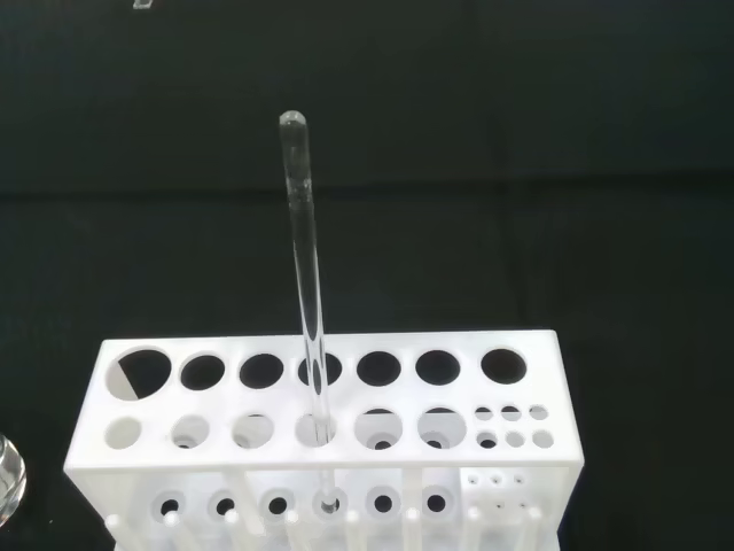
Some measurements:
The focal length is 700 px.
**The white plastic test tube rack at pixel x=481, y=396 nearer to the lens than point x=62, y=92? Yes or no?**
yes

**Does the camera see point x=263, y=68 from a shorter distance than point x=289, y=502? Yes or no?**
no

**Point x=459, y=478 — depth? I need it in millimeters.**
About 384 millimetres.

**Which is more close to camera, point x=190, y=471 or point x=258, y=177?**
Pretty sure it's point x=190, y=471.

**Judging from the image, how far is the white plastic test tube rack at pixel x=481, y=396 from point x=263, y=68? I need it in millimeters.**
Just about 457 millimetres.

